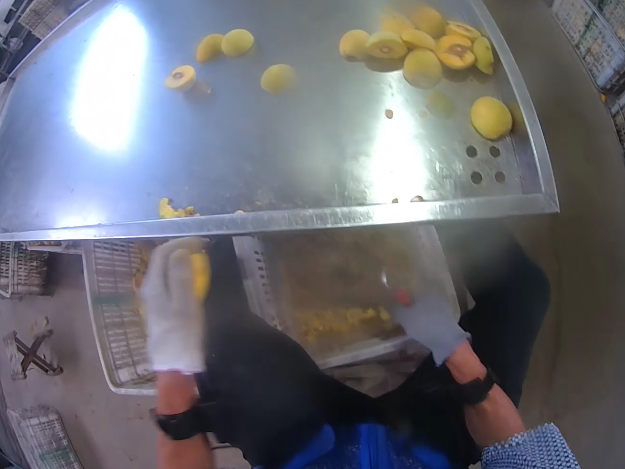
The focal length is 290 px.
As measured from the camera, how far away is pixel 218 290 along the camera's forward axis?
494 millimetres

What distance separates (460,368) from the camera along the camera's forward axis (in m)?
0.308

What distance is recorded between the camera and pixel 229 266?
1.713 feet

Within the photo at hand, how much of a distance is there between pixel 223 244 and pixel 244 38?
1.322 ft

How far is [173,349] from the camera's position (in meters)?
0.266

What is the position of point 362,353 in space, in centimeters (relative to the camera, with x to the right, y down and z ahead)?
(8.8, 20.7, 47.5)

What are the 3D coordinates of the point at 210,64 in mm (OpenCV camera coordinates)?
(-203, -340, 490)

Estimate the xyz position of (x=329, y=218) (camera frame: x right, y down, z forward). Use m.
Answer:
(0.019, -0.018, 0.340)

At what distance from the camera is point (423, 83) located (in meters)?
0.390

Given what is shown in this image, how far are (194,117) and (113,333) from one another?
0.634 metres

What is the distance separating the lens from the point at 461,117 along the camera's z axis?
0.378 m

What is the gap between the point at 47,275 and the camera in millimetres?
1023

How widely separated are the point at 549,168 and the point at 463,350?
0.269 metres

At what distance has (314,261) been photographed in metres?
0.724

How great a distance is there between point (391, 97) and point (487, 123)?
15.3 centimetres

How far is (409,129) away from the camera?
1.286ft
